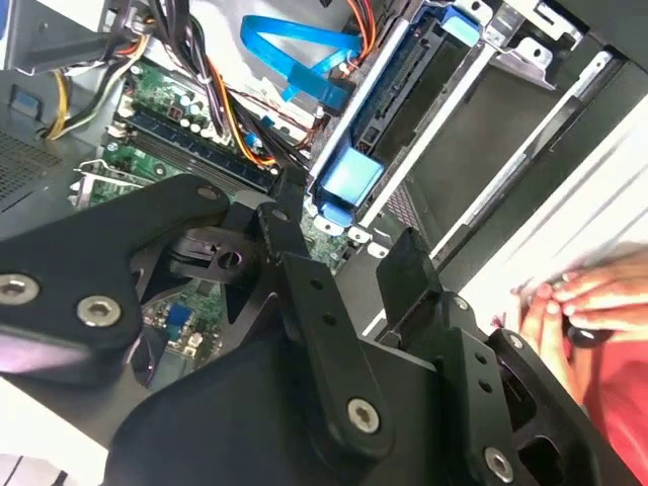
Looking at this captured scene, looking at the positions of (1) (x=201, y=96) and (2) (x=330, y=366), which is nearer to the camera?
(2) (x=330, y=366)

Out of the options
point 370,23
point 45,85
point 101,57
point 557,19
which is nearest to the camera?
point 557,19

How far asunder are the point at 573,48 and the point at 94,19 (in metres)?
0.205

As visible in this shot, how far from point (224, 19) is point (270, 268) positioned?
0.290 m

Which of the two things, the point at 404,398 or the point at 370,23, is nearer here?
the point at 404,398

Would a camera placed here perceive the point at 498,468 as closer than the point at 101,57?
Yes

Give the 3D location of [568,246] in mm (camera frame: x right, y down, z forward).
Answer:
(261, 7, 422)

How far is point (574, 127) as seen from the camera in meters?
0.180

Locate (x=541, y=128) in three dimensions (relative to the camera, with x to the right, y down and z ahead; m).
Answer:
(0.103, -0.053, 0.187)

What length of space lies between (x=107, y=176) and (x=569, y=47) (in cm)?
34.5

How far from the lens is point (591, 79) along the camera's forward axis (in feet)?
0.576

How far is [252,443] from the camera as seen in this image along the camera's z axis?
0.061 metres

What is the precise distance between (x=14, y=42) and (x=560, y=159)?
0.258 m

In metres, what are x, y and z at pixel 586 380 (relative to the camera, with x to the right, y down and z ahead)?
(0.309, 0.164, 0.463)

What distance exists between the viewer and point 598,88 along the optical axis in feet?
0.570

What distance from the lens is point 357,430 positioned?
62 millimetres

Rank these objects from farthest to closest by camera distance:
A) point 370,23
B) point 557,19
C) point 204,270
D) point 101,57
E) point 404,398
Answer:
point 101,57 > point 370,23 > point 557,19 > point 204,270 > point 404,398

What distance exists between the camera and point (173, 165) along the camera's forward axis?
351 millimetres

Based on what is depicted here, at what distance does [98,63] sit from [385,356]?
0.268 metres

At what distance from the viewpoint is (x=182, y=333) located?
440 millimetres

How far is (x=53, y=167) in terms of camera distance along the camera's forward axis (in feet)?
1.022

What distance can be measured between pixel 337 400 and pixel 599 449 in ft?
0.219

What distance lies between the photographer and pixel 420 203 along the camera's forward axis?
32.0 cm
